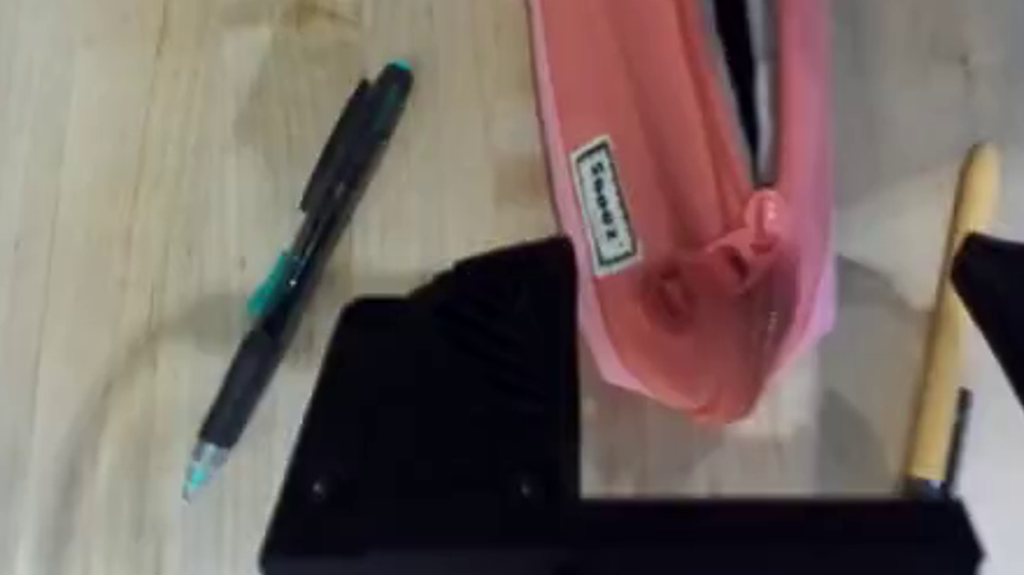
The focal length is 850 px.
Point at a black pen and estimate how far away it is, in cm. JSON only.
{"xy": [378, 101], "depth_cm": 27.3}
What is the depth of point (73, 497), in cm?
24.9
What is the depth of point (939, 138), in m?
0.294
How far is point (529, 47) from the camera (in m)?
0.289
